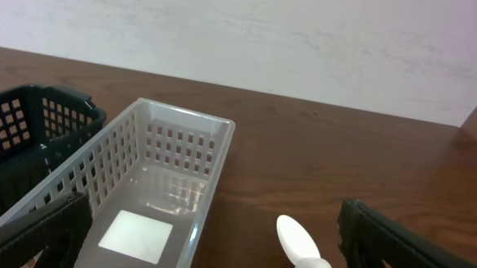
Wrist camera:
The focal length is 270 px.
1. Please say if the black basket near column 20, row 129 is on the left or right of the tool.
Left, judging by the image.
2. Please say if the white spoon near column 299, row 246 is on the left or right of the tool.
Right, judging by the image.
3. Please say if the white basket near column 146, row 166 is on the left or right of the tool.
Left, judging by the image.
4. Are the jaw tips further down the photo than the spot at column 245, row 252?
No.
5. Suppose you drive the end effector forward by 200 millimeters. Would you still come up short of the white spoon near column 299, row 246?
no
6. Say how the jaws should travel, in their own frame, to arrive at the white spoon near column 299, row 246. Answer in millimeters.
Using the gripper's own axes, the move from the fingertips to the white spoon near column 299, row 246 is 90 millimeters right, 164 millimeters down and 125 millimeters forward.
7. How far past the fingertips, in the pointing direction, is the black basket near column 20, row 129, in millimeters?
225 millimeters more.
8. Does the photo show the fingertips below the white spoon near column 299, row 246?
No.
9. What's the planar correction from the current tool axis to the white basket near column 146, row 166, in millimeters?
It's 89 millimeters left and 132 millimeters down.
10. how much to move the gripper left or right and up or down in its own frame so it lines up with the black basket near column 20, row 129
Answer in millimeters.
Move the gripper 244 millimeters left and 79 millimeters down.
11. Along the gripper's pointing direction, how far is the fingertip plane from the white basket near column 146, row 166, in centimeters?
Something like 22.2 centimeters.
